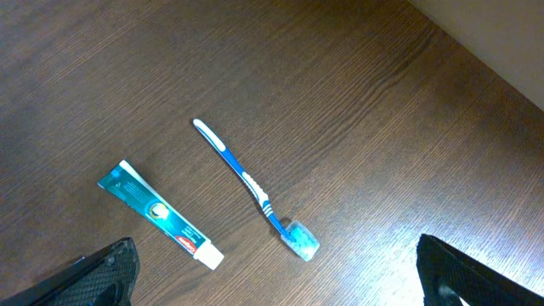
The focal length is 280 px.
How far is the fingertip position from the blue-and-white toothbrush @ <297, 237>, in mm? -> Approximately 187 millimetres.
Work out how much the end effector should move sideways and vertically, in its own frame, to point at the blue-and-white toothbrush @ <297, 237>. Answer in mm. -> It's 27 millimetres right and 119 millimetres down in the gripper's frame.
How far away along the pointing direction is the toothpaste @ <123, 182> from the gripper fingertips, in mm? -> 168 millimetres in the pointing direction.
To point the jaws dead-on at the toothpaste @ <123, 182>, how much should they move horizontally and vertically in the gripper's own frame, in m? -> To center the toothpaste @ <123, 182> on the tool axis, the gripper moves 0.149 metres left and 0.073 metres down.
